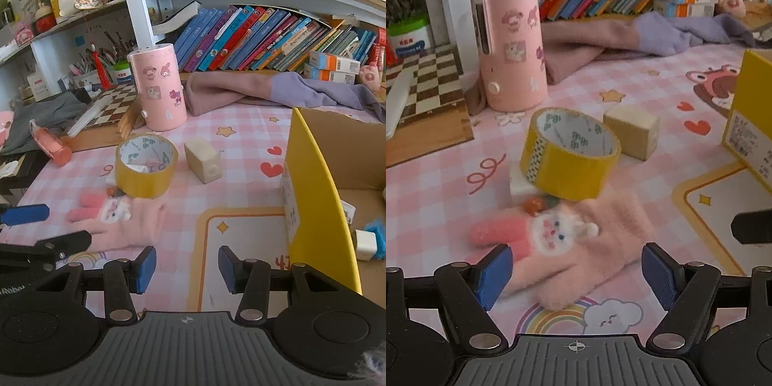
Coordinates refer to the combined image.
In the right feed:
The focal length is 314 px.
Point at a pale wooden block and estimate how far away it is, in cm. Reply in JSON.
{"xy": [632, 130], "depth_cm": 30.7}
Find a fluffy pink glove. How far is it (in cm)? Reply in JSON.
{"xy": [577, 241], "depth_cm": 24.2}
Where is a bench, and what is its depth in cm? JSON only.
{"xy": [661, 86], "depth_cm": 44.7}
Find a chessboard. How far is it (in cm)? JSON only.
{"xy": [422, 94], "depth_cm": 36.1}
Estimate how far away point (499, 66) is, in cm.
35.6
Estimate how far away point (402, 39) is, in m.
0.486
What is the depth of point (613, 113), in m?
0.316
